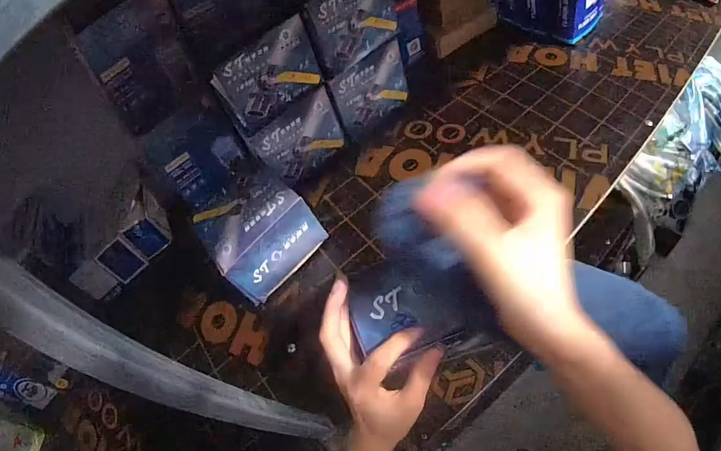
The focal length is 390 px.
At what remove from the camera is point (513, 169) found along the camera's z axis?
0.657 feet

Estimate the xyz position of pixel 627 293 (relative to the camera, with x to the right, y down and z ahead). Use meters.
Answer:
(0.188, 0.054, 0.231)

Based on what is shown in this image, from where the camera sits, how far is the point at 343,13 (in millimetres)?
421

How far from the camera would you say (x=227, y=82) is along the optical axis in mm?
408

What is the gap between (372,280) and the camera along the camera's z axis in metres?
0.259

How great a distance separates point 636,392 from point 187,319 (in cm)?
51.2

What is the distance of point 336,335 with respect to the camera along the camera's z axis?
27.2 cm

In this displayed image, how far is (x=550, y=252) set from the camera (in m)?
0.193

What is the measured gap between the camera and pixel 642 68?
0.492m

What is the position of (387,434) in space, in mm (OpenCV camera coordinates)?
(15, 168, 284)

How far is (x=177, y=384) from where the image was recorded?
0.583ft

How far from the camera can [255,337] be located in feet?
1.471

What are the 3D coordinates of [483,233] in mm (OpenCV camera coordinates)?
(63, 5, 194)

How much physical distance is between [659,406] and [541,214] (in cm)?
16.8
